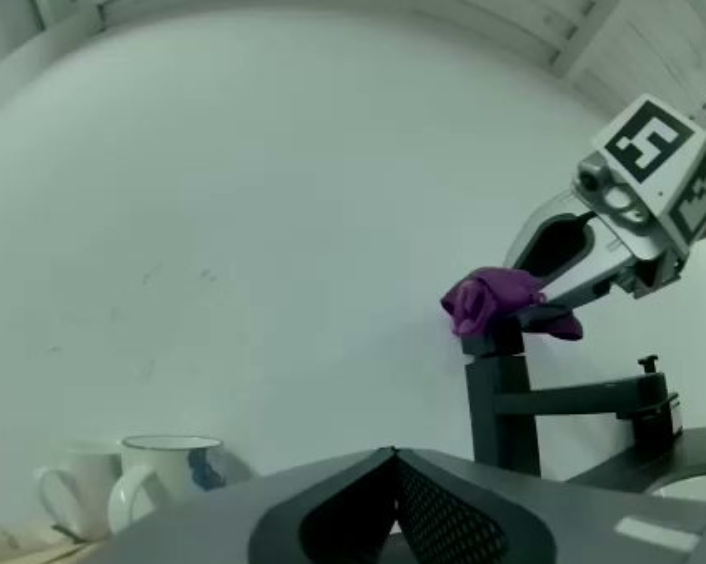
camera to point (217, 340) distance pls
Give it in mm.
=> 229 mm.
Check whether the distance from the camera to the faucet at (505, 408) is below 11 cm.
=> No.
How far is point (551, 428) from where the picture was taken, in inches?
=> 8.2 in.
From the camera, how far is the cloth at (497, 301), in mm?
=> 165 mm.
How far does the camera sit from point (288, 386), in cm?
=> 21.6 cm.
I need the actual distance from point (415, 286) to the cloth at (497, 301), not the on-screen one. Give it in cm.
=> 11.4 cm.
